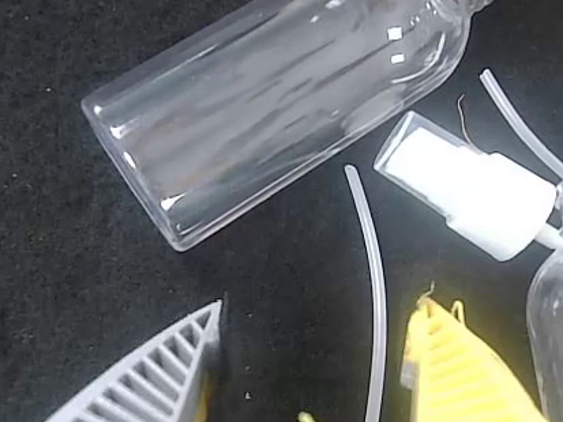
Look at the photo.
camera-nearest of the spot at pixel (94, 360) and the spot at pixel (487, 102)	spot at pixel (94, 360)
measured depth of the spot at pixel (62, 211) (centimetres)	17.4
nearer item, the spot at pixel (490, 51) vs the spot at pixel (368, 376)	spot at pixel (368, 376)
camera range to the spot at pixel (509, 151) (centimetres)	17.6
